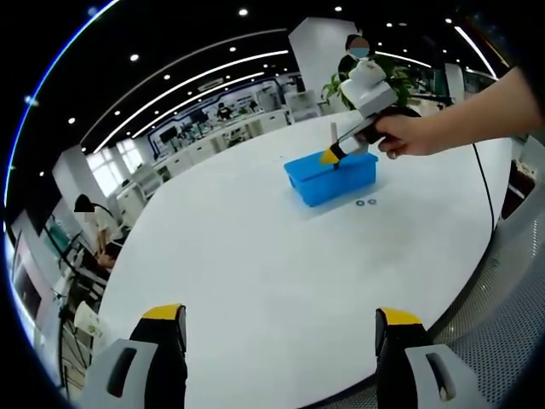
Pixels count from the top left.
Does the spot at pixel (316, 304) lie beyond 0.1 m of the camera?
Yes
Does the spot at pixel (300, 362) lie beyond 0.2 m of the camera?
No
Does the spot at pixel (336, 104) lie beyond 5.7 m of the camera?
No
Does the spot at pixel (179, 142) lie beyond 2 m of the camera?
Yes
Does the spot at pixel (192, 83) lie beyond 3 m of the camera?
Yes
Does the spot at pixel (214, 103) lie beyond 8.8 m of the camera?
No
How far is it from the spot at pixel (316, 304) over to the spot at pixel (336, 104)? No need to be exact.
3.0 m
